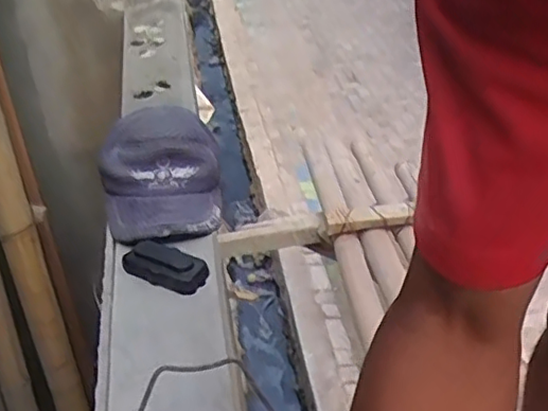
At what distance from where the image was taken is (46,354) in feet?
5.71

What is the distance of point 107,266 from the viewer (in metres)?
0.79

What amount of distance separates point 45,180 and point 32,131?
0.12m

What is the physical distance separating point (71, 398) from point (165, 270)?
4.103ft

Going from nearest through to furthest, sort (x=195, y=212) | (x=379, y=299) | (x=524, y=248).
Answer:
(x=524, y=248) → (x=195, y=212) → (x=379, y=299)

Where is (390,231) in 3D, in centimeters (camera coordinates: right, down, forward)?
(27.9, 6.2, 153.8)

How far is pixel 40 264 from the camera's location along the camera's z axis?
1.59 metres

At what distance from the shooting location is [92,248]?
180.0cm

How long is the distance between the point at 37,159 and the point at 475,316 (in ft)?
4.49

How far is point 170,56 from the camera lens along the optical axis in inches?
51.21

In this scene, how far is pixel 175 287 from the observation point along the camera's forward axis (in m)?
0.76

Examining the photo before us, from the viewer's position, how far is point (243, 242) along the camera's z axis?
62.60 inches

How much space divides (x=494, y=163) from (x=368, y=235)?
4.078 ft

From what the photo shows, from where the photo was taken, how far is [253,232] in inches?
64.09

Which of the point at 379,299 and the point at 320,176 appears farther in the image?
the point at 320,176

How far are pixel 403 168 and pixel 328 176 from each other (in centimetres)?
23.0

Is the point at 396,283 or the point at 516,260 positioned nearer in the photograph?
the point at 516,260

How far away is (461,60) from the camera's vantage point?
292mm

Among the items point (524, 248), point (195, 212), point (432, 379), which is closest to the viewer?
point (524, 248)

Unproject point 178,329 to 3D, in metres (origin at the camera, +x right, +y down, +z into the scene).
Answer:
(-0.109, 0.142, 0.731)

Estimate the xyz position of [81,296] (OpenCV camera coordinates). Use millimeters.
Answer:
(-547, 257, 1820)

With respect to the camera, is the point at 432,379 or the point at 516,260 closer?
the point at 516,260

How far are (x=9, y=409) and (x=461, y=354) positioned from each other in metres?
1.76
